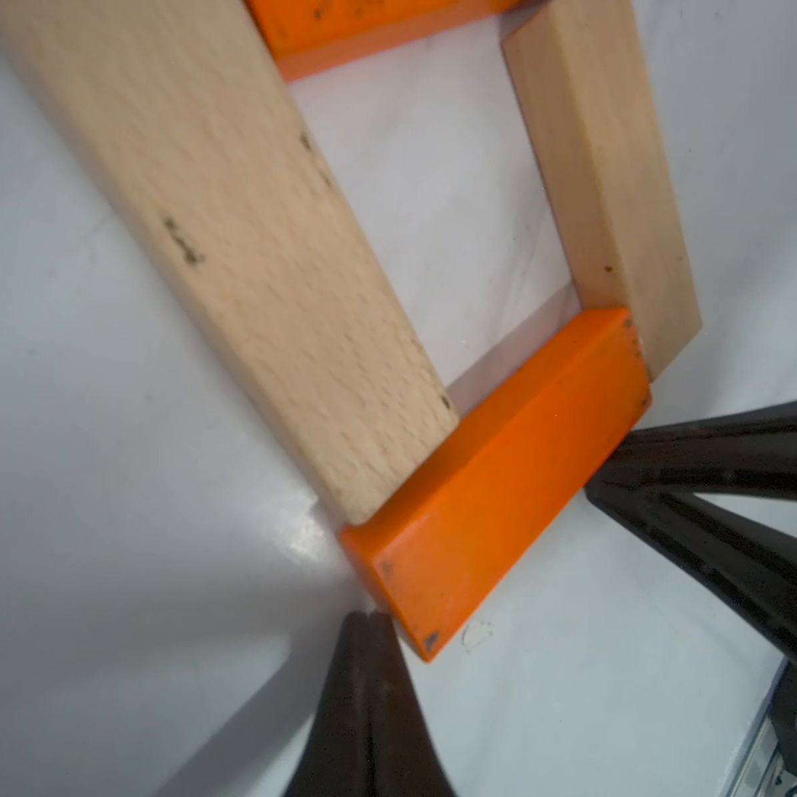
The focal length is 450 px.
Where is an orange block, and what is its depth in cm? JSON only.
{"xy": [446, 538], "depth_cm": 8.9}
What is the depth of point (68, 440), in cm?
6.8
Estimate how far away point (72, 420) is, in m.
0.068
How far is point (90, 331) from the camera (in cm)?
6.8
